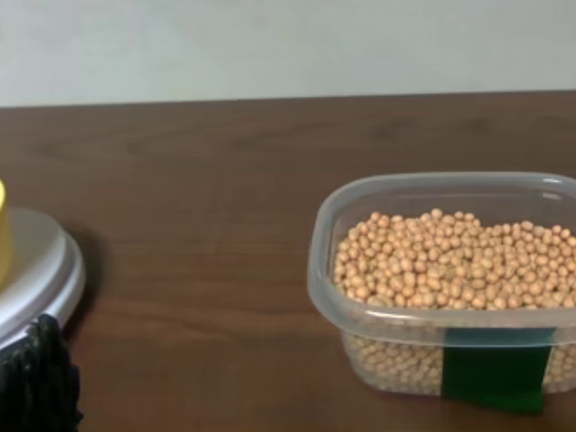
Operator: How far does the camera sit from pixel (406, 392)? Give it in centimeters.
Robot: 28.7 cm.
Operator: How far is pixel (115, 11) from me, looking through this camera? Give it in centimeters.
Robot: 58.7 cm.
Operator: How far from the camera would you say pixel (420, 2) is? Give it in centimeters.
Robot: 53.4 cm.
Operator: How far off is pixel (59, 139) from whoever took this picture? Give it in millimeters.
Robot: 595 mm.
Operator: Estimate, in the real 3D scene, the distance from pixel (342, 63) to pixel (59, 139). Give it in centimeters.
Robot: 30.1 cm.
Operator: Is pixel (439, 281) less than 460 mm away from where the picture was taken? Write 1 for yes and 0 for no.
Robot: 1
